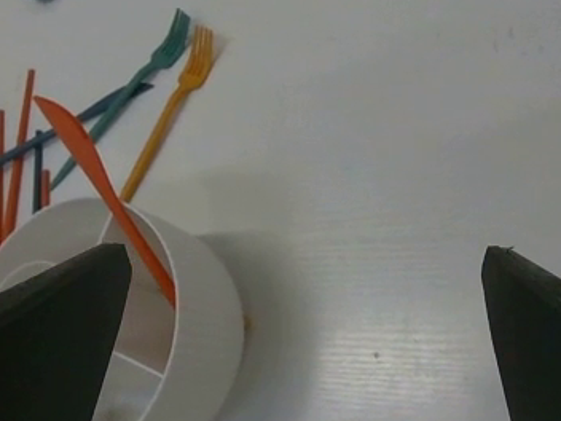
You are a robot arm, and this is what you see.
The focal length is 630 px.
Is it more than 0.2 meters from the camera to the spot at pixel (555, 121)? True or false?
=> true
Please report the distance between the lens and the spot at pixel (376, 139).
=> Approximately 0.403 meters.
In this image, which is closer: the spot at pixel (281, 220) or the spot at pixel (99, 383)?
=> I'd say the spot at pixel (99, 383).
